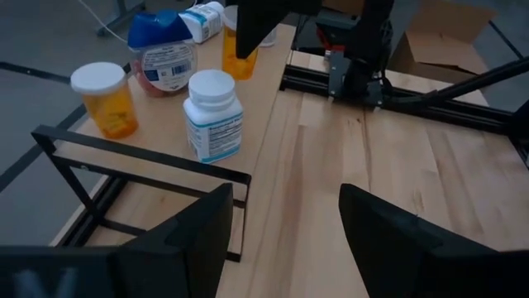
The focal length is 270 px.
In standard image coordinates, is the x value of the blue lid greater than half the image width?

no

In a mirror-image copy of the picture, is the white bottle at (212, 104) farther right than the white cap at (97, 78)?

no

